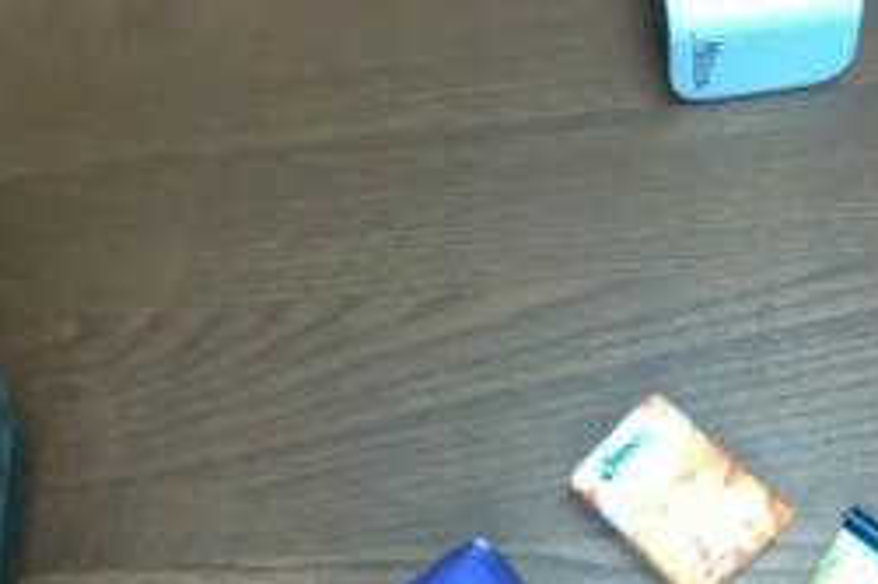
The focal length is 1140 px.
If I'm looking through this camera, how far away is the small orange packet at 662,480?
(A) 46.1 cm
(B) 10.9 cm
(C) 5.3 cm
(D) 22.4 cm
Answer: (A) 46.1 cm
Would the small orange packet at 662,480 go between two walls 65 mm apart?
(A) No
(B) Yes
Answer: (B) Yes
